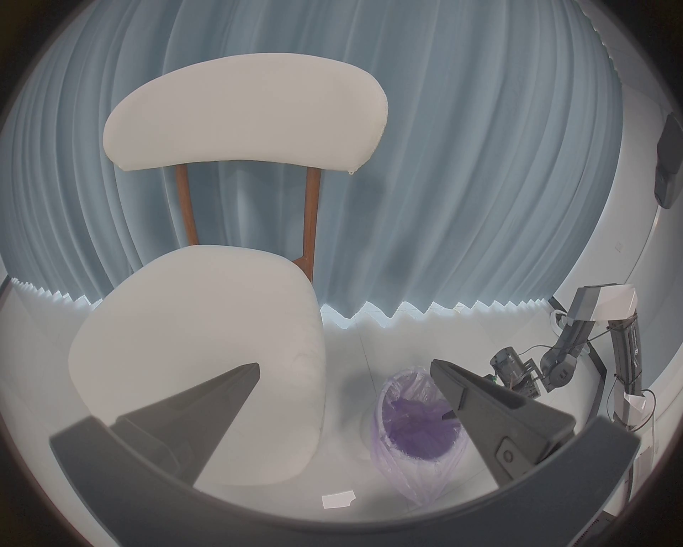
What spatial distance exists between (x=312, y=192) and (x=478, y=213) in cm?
61.4

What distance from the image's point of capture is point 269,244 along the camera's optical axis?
0.528m

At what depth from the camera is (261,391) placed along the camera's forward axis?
0.163m

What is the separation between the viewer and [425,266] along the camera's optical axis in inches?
30.37

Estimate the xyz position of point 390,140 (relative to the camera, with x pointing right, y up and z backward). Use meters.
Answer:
(0.117, 0.317, -0.375)

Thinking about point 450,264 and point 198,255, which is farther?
point 450,264

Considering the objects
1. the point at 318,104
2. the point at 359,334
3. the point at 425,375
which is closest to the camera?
the point at 318,104

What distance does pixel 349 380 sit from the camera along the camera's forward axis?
0.590m

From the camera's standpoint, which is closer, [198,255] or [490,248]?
[198,255]

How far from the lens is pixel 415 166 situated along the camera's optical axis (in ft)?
1.603

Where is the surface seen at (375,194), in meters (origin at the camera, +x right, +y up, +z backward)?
(0.090, 0.213, -0.470)

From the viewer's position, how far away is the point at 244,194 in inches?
15.23

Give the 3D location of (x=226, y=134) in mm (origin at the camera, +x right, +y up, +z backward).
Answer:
(-179, 216, -214)

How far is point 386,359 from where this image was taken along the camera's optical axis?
26.81 inches

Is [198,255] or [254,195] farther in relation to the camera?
[254,195]

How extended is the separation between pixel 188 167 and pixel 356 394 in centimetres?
79.3

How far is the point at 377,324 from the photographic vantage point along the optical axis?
0.810 meters

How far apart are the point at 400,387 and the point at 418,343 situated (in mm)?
432

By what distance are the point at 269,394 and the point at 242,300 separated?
0.143 m

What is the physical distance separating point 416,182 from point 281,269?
0.484 meters

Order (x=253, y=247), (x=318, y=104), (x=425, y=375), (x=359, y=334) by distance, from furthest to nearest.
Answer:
1. (x=359, y=334)
2. (x=253, y=247)
3. (x=425, y=375)
4. (x=318, y=104)

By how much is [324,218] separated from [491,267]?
0.897 metres

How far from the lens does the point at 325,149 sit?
8.75 inches
